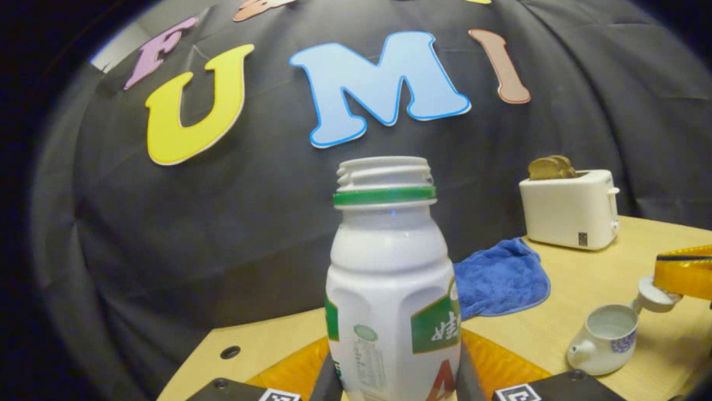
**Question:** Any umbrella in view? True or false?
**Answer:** False.

**Question:** Find the slick white plastic bottle. Give the pixel, then the depth in cm.
**Answer:** (391, 304), 7.1 centimeters

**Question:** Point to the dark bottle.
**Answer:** No dark bottle visible.

**Question:** Depth check: which is nearer the camera, the spot at (439, 339) or the spot at (442, 120)?
**Answer:** The spot at (439, 339).

**Question:** Which of the spot at (373, 196) and the spot at (283, 245) is the camera farther from?
**Answer:** The spot at (283, 245).

